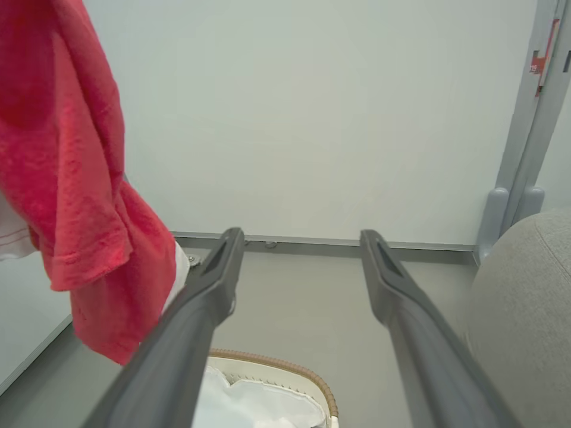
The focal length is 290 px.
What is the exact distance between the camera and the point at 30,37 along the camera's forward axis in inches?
4.77

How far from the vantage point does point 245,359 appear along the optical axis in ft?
1.492

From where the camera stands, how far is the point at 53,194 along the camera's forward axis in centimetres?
14.4

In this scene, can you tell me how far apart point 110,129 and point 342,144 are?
551 mm

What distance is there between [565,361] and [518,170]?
476mm

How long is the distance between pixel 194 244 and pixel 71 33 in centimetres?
88.1

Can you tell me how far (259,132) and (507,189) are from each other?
56.3cm

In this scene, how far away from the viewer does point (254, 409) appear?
1.534 feet

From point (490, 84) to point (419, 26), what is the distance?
17.1cm

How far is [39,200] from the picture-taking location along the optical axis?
0.141m

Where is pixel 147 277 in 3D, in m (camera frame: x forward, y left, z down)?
(0.188, 0.088, 0.041)

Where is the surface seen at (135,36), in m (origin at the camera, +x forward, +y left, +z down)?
(0.631, 0.328, -0.389)

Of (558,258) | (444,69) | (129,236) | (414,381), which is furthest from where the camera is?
(444,69)

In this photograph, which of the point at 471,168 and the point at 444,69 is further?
the point at 471,168

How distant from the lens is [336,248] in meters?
0.882

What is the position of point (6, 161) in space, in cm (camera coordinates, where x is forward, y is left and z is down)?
(13.2, 12.9, -2.4)

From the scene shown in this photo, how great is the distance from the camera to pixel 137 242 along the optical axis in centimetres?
17.8

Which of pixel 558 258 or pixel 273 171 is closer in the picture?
pixel 558 258

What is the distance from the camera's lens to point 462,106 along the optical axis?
55.4 cm

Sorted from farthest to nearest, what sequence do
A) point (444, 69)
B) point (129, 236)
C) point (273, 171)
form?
point (273, 171), point (444, 69), point (129, 236)

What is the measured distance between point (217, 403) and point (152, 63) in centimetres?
70.1

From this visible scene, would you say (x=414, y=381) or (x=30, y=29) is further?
(x=30, y=29)

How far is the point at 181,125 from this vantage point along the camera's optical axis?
723 mm
